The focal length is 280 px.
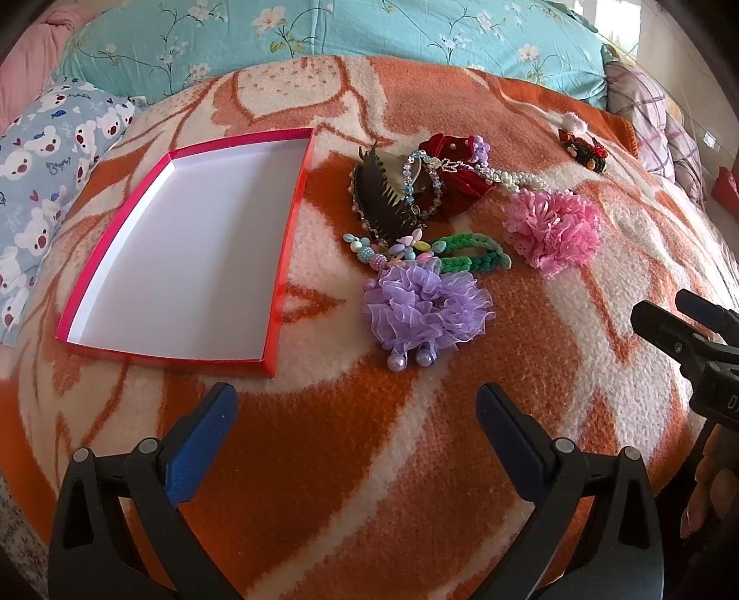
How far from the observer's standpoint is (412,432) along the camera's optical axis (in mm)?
147

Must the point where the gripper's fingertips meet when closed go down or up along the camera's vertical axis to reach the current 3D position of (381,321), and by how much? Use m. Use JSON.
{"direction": "up", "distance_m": 0.024}

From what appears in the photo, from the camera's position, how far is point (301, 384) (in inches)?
6.43

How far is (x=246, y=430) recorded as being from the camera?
0.478 ft

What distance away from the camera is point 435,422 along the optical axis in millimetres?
150

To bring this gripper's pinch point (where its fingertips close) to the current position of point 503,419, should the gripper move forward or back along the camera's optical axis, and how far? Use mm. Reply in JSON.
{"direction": "back", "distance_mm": 48}

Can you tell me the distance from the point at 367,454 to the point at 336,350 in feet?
0.22

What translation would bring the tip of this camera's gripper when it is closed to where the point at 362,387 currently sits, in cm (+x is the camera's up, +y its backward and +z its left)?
(-1.5, -3.3, -0.4)

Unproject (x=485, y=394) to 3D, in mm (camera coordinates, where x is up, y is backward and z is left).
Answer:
(-36, -99, -50)

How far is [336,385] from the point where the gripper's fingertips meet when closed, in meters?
0.04

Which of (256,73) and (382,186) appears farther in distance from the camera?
(256,73)

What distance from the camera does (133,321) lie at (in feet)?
0.60

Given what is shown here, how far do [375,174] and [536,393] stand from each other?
22.5 centimetres

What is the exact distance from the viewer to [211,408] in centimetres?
8.5

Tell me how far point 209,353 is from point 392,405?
123mm

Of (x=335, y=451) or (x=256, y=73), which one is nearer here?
(x=335, y=451)

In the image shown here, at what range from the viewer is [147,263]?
0.22m

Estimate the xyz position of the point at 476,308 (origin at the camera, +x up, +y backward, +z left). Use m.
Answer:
(-0.003, -0.167, -0.076)

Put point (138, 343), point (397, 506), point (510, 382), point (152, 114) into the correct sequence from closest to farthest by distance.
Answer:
point (397, 506), point (510, 382), point (138, 343), point (152, 114)

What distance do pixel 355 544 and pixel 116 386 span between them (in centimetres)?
19.4

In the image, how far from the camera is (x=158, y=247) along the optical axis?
227 millimetres

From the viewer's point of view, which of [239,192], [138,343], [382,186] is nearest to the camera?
[138,343]

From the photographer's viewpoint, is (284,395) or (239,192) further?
(239,192)

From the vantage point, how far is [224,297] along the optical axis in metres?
0.20

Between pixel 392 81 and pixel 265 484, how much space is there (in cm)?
57.8

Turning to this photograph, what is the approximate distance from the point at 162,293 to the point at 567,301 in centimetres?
31.6

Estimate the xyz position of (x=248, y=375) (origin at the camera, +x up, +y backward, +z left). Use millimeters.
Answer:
(-43, -157, 63)
